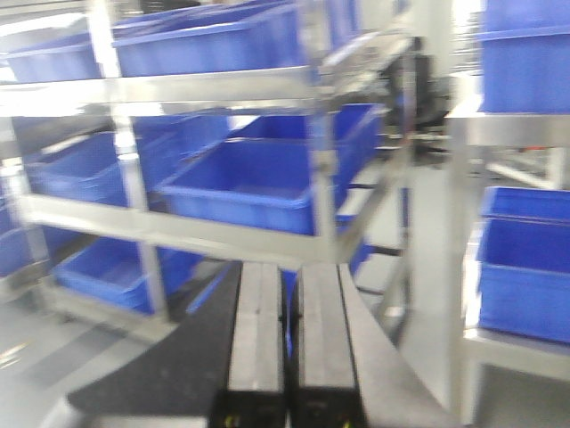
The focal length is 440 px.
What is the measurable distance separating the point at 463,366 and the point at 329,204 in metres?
0.476

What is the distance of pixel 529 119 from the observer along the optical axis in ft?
2.614

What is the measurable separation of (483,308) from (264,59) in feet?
2.507

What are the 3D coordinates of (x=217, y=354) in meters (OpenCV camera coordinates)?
(-0.010, 0.027, 0.075)

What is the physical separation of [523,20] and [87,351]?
5.596 ft

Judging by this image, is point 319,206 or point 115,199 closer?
point 319,206

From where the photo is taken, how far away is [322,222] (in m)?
1.047

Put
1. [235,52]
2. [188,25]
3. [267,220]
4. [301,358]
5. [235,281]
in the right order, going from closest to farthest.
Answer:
[301,358] < [235,281] < [235,52] < [267,220] < [188,25]

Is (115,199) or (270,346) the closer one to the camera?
(270,346)

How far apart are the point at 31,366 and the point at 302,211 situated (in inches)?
48.53

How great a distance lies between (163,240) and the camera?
53.86 inches

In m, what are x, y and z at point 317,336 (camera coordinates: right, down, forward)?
(0.008, 0.027, 0.084)

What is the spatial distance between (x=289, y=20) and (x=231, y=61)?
19.5cm

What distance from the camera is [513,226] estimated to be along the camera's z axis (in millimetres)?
1225

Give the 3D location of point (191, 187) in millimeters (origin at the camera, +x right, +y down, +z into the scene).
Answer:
(-259, -20, 1366)

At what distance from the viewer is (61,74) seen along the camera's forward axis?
1.358m

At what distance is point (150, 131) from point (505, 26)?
4.237ft

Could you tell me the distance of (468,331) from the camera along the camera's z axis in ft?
3.286

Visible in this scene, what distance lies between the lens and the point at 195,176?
1382mm

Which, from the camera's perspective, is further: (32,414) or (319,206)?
(32,414)

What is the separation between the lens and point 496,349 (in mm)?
964

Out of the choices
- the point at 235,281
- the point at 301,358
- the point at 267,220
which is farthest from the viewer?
the point at 267,220

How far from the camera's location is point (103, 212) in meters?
1.470
